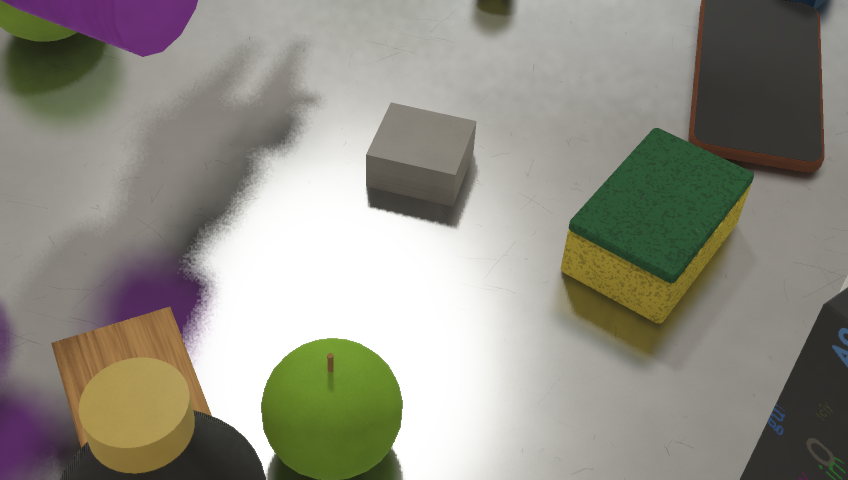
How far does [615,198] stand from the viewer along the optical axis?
0.563m

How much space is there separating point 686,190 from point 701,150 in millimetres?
33

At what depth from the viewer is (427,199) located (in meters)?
0.610

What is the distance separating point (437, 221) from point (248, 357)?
13.0 centimetres

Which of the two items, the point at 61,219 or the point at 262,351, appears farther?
the point at 61,219

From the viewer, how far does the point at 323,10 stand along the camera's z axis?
28.46 inches

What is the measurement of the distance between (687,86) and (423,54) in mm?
164

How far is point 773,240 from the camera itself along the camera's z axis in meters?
0.600

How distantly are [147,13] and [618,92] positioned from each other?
299 millimetres

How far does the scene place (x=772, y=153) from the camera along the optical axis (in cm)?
63.5

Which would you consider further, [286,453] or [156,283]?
[156,283]

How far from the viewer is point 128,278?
0.565 metres

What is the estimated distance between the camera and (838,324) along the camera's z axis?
1.109ft

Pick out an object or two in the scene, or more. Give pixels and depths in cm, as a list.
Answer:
- block [420,154]: 60.0 cm
- sponge [655,223]: 55.2 cm

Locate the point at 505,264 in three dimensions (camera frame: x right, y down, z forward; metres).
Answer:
(0.042, 0.013, 0.581)

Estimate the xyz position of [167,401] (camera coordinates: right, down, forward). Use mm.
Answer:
(-71, 45, 309)

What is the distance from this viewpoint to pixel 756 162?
63.8 centimetres

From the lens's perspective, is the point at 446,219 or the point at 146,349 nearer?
the point at 146,349
